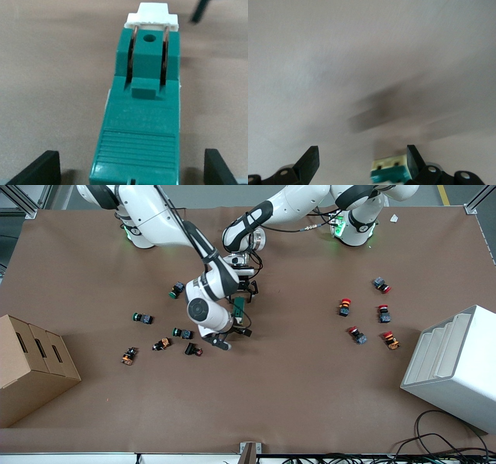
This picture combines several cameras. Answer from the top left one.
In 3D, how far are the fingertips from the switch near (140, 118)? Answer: 4.5 cm from the fingertips.
